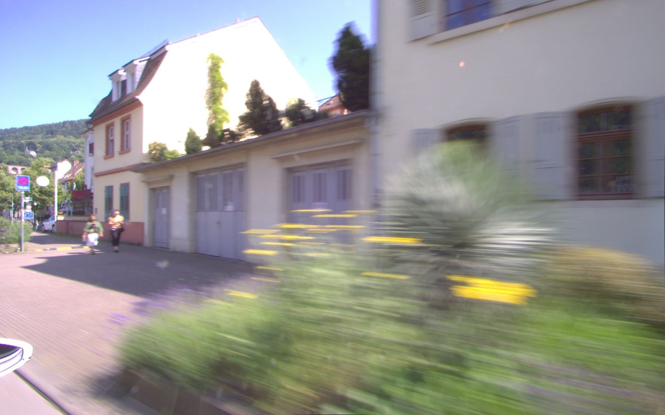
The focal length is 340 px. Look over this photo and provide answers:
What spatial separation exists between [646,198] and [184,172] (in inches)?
558

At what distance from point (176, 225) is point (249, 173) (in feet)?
18.7

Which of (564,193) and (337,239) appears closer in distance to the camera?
(564,193)

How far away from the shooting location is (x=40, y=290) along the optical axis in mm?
6553

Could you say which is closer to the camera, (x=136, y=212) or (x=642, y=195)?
(x=642, y=195)

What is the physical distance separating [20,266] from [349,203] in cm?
944

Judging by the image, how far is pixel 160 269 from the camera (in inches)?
372

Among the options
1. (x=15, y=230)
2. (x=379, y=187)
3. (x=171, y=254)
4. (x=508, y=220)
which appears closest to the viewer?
(x=508, y=220)

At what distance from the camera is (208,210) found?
13093 mm

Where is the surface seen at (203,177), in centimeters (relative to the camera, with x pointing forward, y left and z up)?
(1346, 512, 138)

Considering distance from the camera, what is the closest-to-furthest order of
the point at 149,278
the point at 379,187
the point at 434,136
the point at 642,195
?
the point at 642,195
the point at 434,136
the point at 379,187
the point at 149,278

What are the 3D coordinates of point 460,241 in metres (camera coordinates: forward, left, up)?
(2.59, -0.97, -0.21)

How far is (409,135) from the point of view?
7232 mm

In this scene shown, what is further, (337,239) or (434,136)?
(337,239)

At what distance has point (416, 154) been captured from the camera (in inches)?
275

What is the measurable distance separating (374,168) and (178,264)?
689 centimetres

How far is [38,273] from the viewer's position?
339 inches

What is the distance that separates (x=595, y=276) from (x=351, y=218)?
558 cm

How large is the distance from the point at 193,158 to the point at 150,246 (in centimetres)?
618

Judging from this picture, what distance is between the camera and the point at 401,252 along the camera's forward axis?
8.77 feet

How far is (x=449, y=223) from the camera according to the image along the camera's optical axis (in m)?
2.55

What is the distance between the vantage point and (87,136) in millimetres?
39628

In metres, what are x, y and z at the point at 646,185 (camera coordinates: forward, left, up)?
(5.24, -4.83, 0.43)
